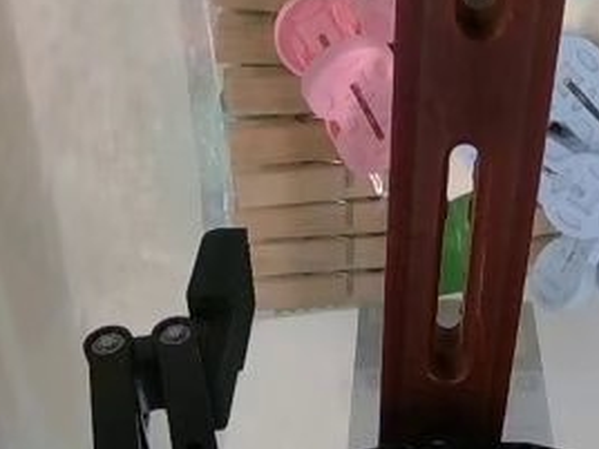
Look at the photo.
How much distance separates the camera from the point at (269, 215)? Give it in meters. Reply in plain English. Answer: The point at (269, 215) is at a depth of 0.262 meters.
How far into the scene is the point at (591, 333), counting from the camera? Give it in meters. Reply in plain English. Answer: The scene depth at the point at (591, 333) is 0.304 meters.
Depth reading at the point at (61, 135)? Give it in meters. Reply in plain English. Answer: The point at (61, 135) has a depth from the camera of 0.294 meters.
Identify whichever of the point at (264, 161) and the point at (108, 405) lies farther from the camera. Reply in plain English. Answer: Of the point at (264, 161) and the point at (108, 405), the one farther from the camera is the point at (264, 161).
How far away does the point at (264, 25) sit from the point where this was shot? Give it in meters. Reply in plain English. Answer: The point at (264, 25) lies at roughly 0.235 meters from the camera.
